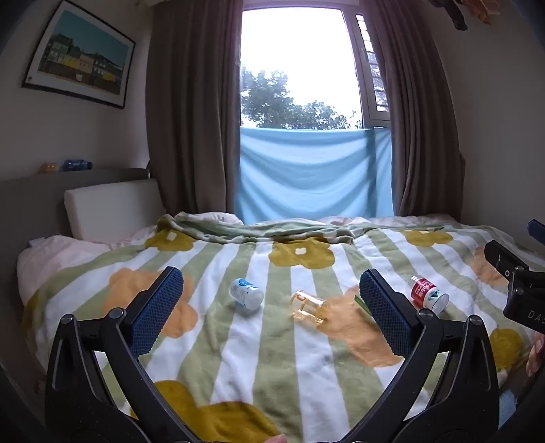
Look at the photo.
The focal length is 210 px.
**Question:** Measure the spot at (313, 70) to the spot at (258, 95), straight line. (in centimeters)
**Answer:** 44.2 centimeters.

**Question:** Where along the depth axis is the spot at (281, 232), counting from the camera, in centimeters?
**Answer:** 90.1 centimeters.

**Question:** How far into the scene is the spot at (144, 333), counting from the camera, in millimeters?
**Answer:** 66 millimeters.

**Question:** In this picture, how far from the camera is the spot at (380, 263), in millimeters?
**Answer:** 634 millimeters.

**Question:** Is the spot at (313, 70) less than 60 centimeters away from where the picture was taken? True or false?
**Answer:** False.

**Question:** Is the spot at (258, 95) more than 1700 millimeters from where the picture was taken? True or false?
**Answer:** False.

